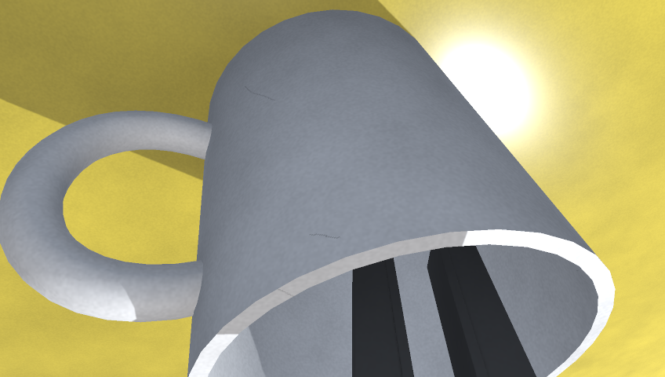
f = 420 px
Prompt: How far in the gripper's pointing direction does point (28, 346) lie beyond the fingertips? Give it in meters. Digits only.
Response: 0.051

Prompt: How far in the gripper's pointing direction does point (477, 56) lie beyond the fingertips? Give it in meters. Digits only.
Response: 0.075

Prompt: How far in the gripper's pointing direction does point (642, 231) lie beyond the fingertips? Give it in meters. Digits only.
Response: 0.100

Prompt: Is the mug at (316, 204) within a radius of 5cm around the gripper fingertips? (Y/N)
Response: Y

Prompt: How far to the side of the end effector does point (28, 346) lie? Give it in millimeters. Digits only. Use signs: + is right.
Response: -155

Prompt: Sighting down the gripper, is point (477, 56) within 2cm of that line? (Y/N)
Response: N

